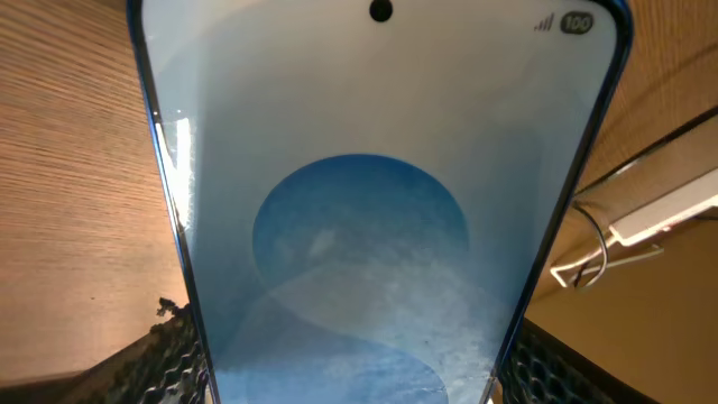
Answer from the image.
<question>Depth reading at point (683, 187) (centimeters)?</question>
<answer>40.1</answer>
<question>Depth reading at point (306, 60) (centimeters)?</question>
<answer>6.0</answer>
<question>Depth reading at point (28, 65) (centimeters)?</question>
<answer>9.1</answer>
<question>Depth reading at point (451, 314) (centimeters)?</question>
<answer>8.2</answer>
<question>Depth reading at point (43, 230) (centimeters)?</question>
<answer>13.9</answer>
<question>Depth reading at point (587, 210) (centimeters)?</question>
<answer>35.4</answer>
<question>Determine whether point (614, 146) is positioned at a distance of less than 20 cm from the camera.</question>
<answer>No.</answer>
